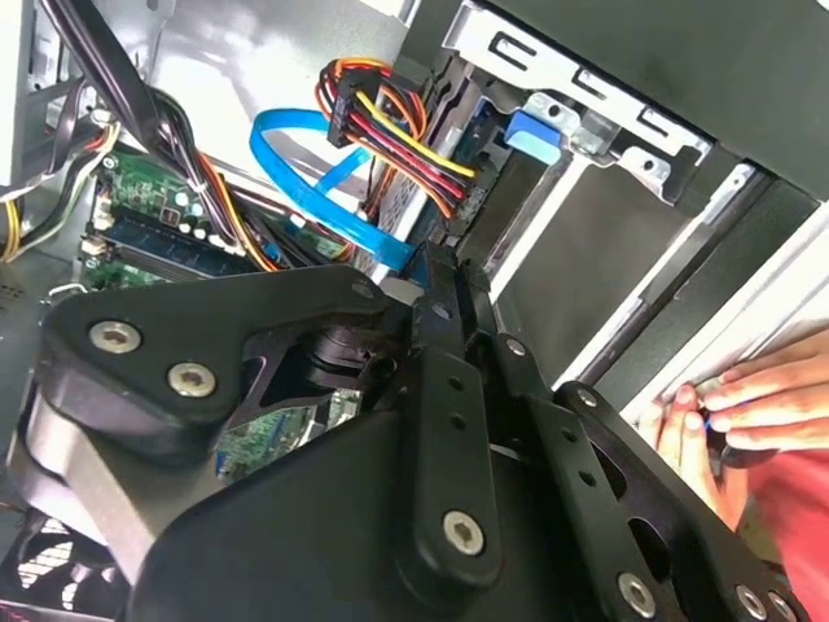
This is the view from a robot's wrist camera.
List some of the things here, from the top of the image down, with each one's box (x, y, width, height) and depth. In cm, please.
- black cable bundle: [40, 0, 119, 152], 16.7 cm
- multicolored power cable: [315, 57, 160, 162], 15.6 cm
- black power connector: [328, 69, 54, 79], 15.7 cm
- black cable bundle: [45, 79, 40, 97], 21.8 cm
- black cable bundle: [153, 89, 83, 155], 23.0 cm
- blue plastic latch: [504, 111, 57, 55], 14.9 cm
- green circuit board: [100, 148, 103, 79], 30.1 cm
- black cable bundle: [21, 153, 75, 95], 30.4 cm
- green circuit board: [298, 227, 45, 31], 29.8 cm
- green circuit board: [79, 257, 87, 33], 33.3 cm
- green circuit board: [218, 408, 95, 75], 43.1 cm

